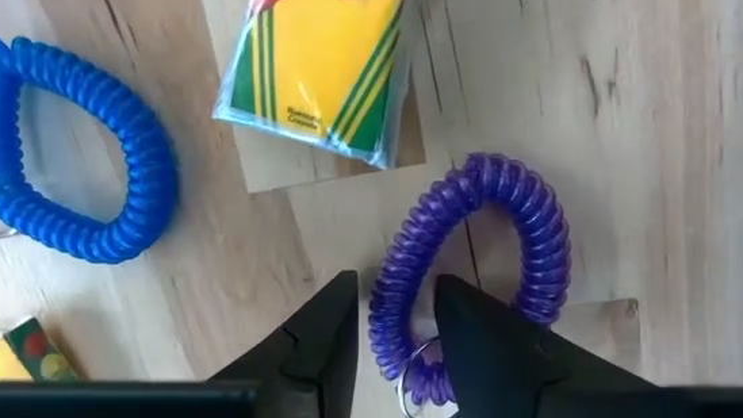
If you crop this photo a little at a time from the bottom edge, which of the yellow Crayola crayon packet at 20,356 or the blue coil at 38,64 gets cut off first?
the yellow Crayola crayon packet
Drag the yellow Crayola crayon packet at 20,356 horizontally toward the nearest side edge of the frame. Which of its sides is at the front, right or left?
left
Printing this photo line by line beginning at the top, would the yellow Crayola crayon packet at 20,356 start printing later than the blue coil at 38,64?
yes
